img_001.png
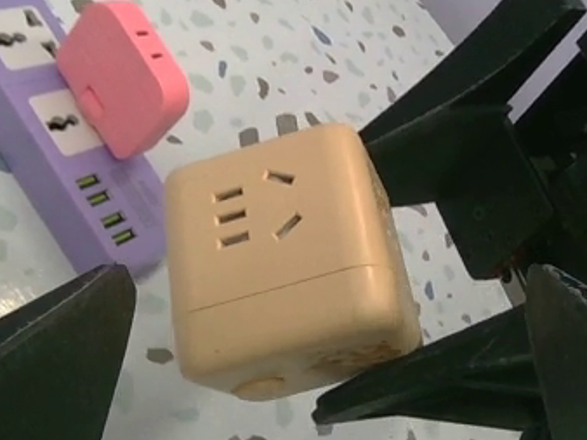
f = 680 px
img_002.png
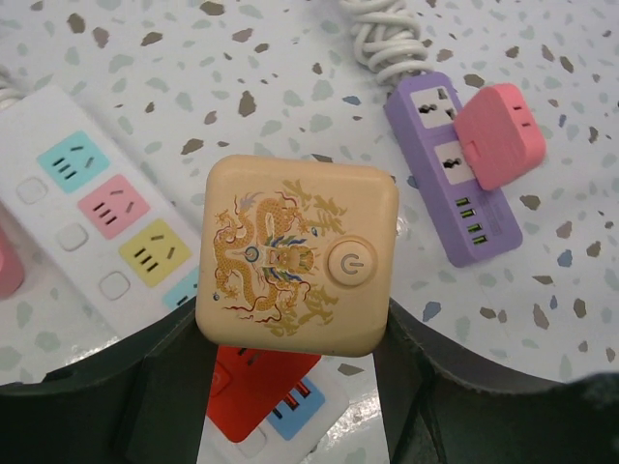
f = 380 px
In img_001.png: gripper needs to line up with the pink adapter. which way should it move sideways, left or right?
Left

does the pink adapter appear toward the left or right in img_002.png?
Right

